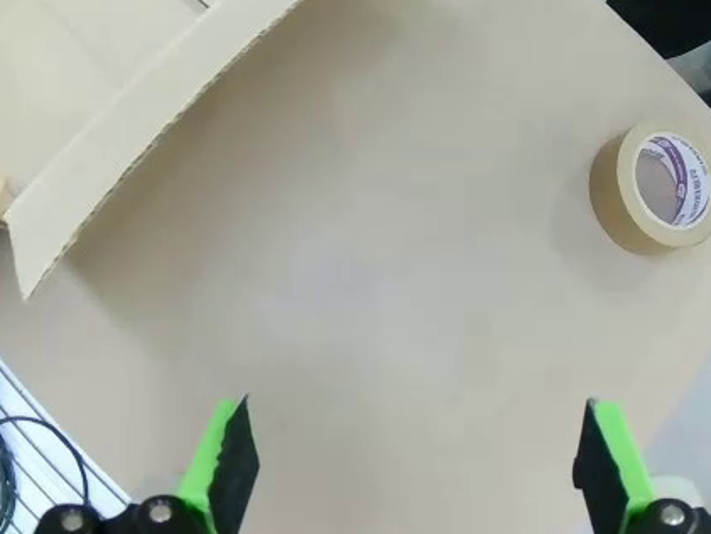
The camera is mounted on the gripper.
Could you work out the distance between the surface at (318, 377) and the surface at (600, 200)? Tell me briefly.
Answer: Approximately 26.8 cm.
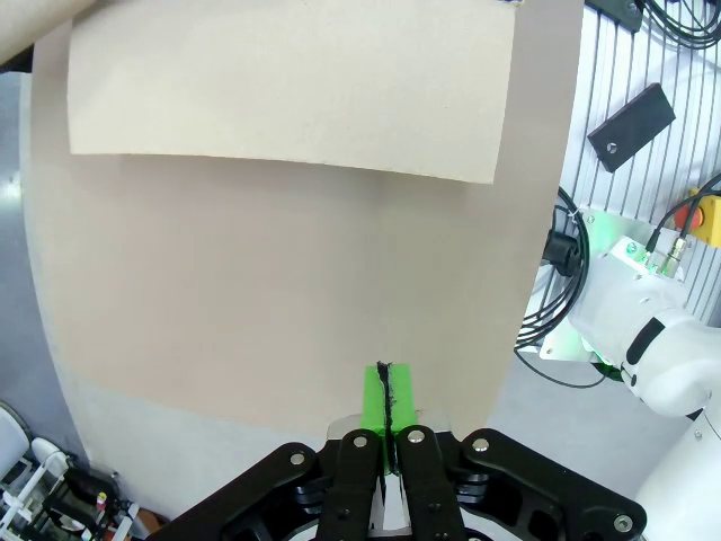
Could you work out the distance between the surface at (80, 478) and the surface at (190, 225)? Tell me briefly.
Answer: Approximately 236.1 cm.
